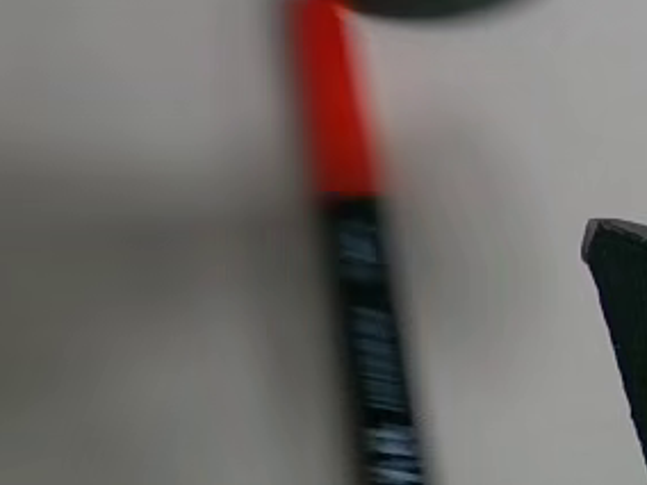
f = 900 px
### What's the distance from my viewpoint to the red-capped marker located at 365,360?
Depth: 132mm.

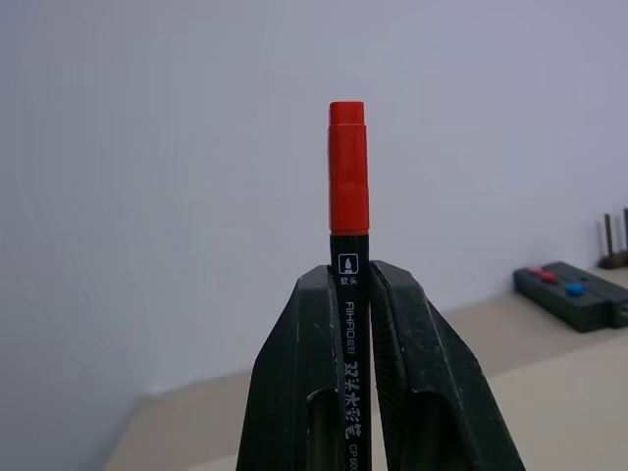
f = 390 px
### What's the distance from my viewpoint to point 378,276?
Depth: 92mm.

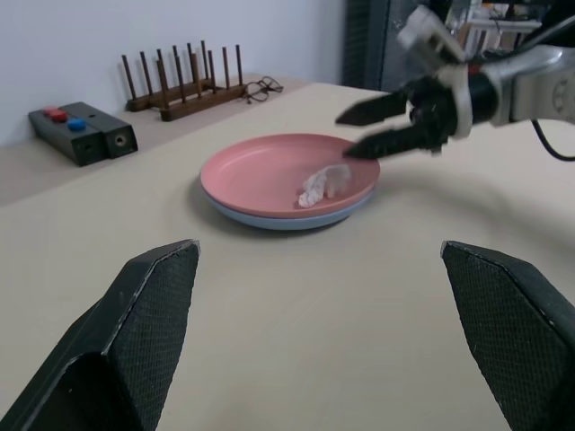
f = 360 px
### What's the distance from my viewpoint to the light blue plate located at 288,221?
Depth: 317mm.

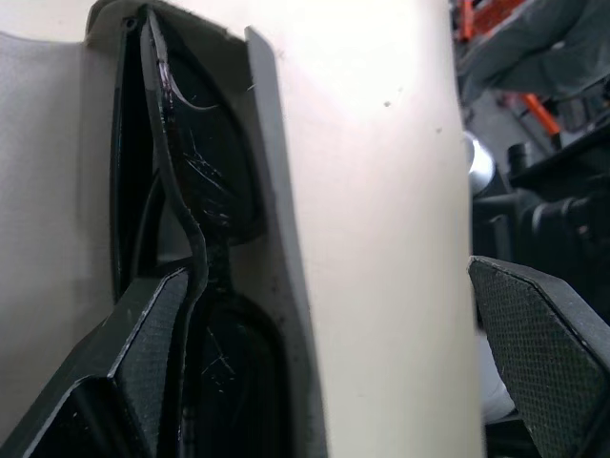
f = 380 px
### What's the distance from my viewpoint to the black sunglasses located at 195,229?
Depth: 95mm.

